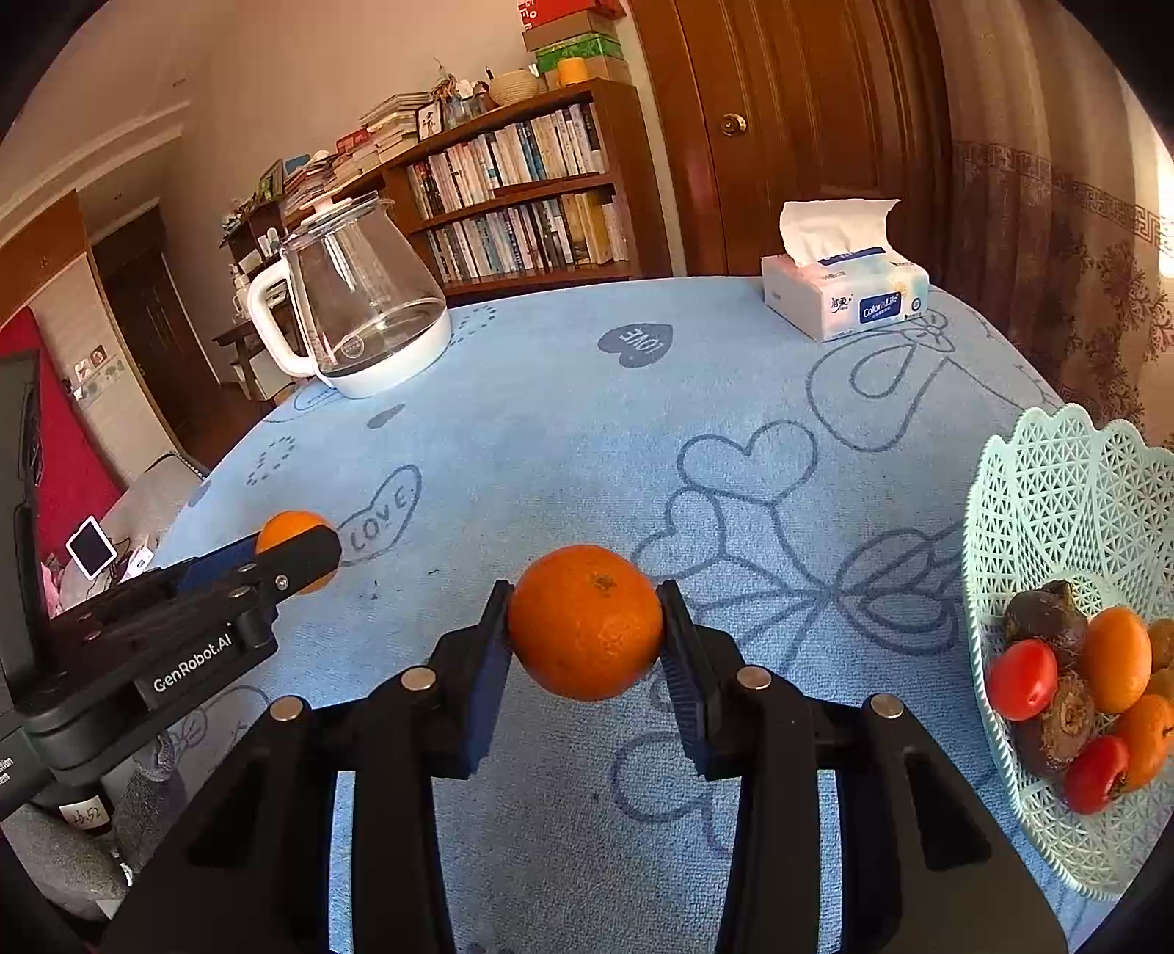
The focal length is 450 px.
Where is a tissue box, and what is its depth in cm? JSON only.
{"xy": [862, 289], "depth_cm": 27.0}
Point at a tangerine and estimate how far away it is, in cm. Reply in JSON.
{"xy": [585, 621], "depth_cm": 9.4}
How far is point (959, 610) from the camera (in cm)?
13.2
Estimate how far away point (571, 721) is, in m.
0.150
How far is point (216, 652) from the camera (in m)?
0.079
